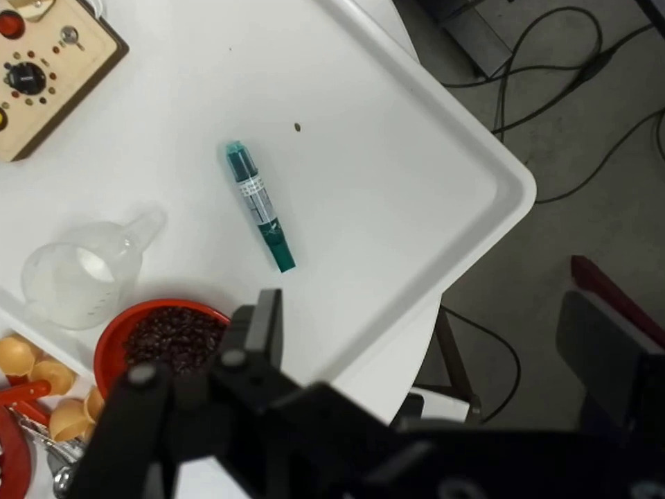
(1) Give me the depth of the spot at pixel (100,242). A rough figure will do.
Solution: 46 centimeters
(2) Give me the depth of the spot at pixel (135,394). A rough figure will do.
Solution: 10 centimeters
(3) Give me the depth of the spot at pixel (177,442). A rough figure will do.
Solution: 11 centimeters
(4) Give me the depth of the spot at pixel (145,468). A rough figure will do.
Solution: 8 centimeters
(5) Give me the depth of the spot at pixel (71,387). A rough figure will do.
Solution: 51 centimeters
